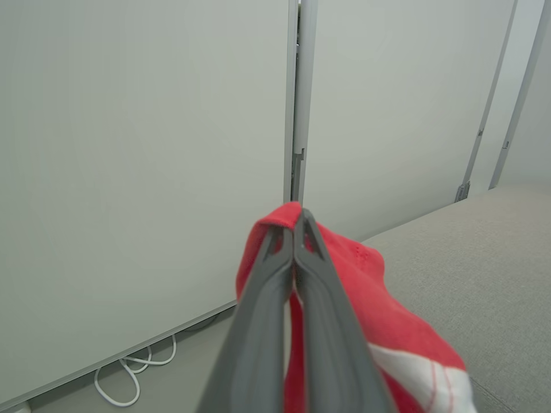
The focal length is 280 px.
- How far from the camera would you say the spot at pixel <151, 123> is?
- Roughly 547 mm
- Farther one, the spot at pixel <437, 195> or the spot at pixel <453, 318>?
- The spot at pixel <437, 195>
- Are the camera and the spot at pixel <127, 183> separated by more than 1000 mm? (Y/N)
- N
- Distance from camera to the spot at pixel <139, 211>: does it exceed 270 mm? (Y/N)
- Y
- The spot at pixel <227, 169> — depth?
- Roughly 668 mm
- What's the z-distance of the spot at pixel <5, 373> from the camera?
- Roughly 569 mm
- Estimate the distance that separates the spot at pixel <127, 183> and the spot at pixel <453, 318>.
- Roughly 620 mm
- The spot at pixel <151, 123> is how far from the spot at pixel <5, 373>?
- Roughly 569 mm
